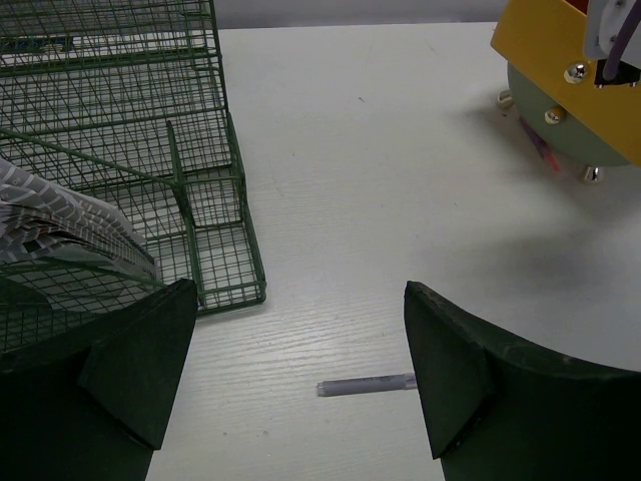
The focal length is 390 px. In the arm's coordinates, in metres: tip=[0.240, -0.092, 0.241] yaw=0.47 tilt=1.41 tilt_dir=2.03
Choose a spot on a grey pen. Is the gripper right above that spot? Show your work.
Grey pen: pixel (365, 384)
Going straight down, the gripper lands at: (280, 394)
Gap right in the picture ≈ 0.078 m
Gap up in the picture ≈ 0.010 m
Picture right, in the arm's axes = (cos(yaw), sin(yaw)) = (cos(0.47), sin(0.47)) = (0.892, 0.453)
Picture up, in the arm's axes = (-sin(yaw), cos(yaw)) = (-0.453, 0.892)
Move = gap right × picture right + gap up × picture up = 0.078 × (0.892, 0.453) + 0.010 × (-0.453, 0.892) = (0.065, 0.044) m
New position = tip + move = (0.240, -0.092) + (0.065, 0.044) = (0.305, -0.048) m
Distance to move = √(0.065² + 0.044²) = 0.078 m
Lined up (within 0.02 m)? 0.078 ≥ 0.02, so no
